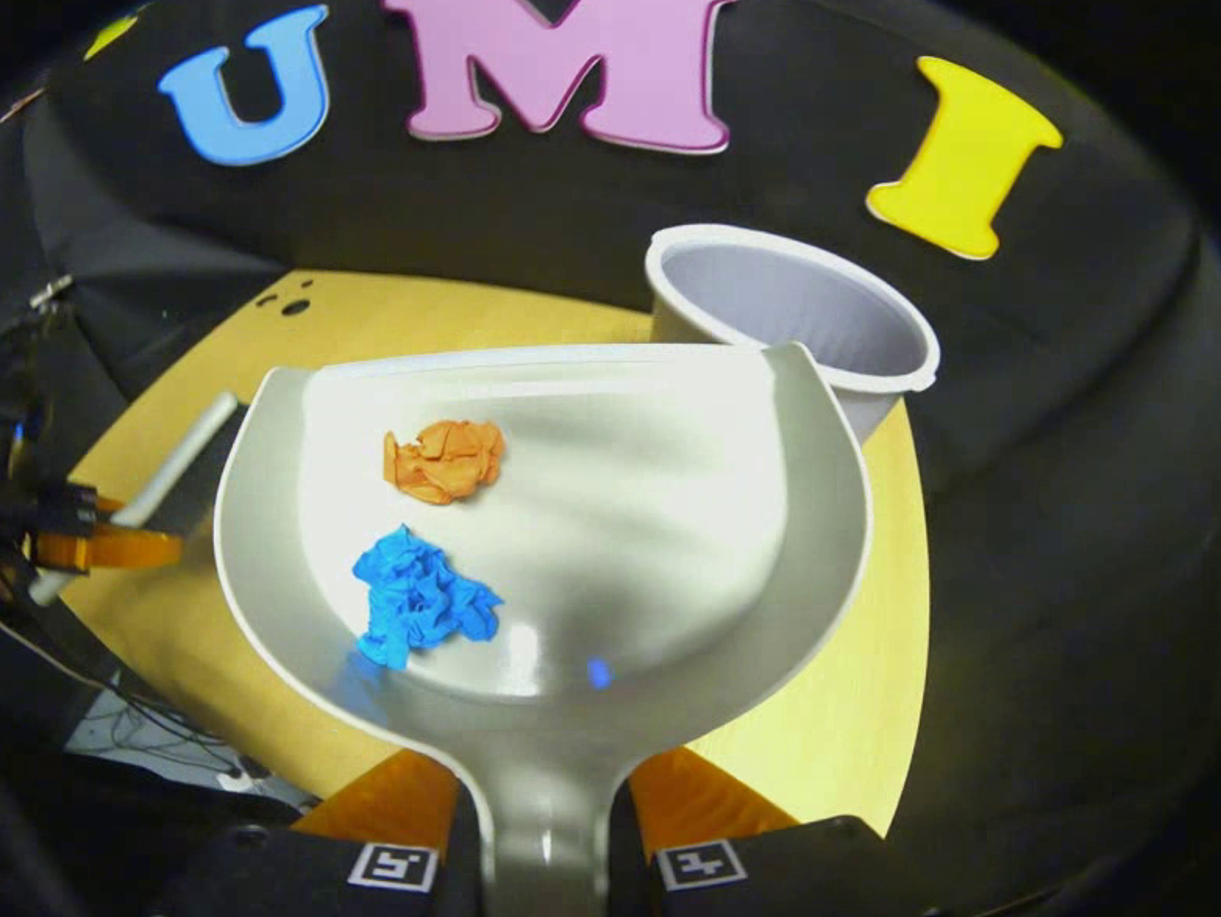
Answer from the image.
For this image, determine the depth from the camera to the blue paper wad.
roughly 15.7 cm

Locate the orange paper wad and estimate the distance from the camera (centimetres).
<444, 461>, 17.5 cm

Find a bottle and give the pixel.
no bottle in this image

